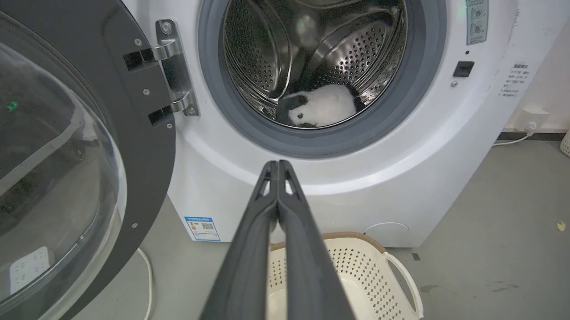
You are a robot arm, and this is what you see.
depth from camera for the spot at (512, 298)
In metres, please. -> 0.474 m
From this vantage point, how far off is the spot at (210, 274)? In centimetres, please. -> 55.3 cm
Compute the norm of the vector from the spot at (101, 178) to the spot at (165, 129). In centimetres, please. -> 9.9 cm
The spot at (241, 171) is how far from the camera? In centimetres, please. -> 43.7 cm
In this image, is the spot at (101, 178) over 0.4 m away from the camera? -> no
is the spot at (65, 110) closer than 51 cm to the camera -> yes
